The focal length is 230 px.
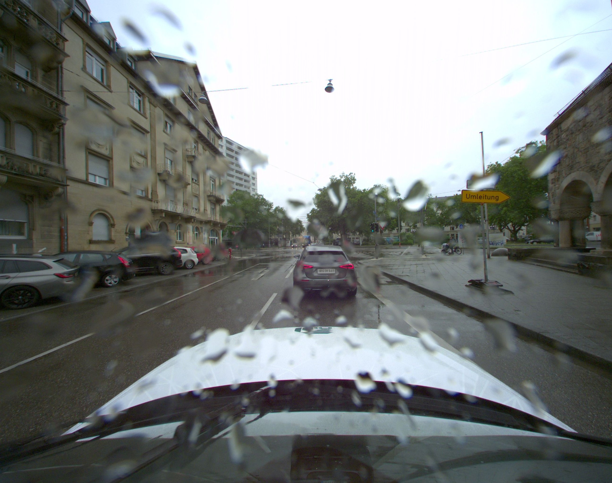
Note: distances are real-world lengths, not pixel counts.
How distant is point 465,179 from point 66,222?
64.8ft

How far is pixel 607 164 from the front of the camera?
8.25 metres

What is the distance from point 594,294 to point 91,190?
2306 centimetres

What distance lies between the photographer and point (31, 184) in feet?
37.1

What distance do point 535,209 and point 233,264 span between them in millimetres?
25834

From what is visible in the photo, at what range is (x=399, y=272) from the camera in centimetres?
1011

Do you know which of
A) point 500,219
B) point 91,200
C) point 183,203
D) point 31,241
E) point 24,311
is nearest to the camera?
point 24,311

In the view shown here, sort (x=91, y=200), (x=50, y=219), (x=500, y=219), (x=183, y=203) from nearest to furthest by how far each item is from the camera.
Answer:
(x=50, y=219), (x=91, y=200), (x=183, y=203), (x=500, y=219)

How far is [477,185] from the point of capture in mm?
6217

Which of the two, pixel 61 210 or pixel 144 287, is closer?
pixel 144 287

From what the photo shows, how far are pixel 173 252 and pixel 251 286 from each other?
747 centimetres

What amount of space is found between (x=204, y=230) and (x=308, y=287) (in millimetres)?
28300

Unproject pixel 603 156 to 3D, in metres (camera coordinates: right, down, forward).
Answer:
(10.74, -3.01, 8.39)

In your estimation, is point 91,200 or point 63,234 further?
point 91,200

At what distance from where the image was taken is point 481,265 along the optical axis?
424 inches

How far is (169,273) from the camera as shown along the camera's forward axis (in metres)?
12.9

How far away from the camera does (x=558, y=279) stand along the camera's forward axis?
673 centimetres

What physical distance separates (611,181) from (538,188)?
606cm

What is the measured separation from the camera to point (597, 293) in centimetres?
514

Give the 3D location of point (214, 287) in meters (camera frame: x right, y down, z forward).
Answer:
(-3.59, 1.73, 8.55)

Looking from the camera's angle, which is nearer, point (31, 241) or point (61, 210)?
point (31, 241)

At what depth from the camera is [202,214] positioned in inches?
1175

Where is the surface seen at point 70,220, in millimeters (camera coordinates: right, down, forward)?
(-14153, -1163, 13517)
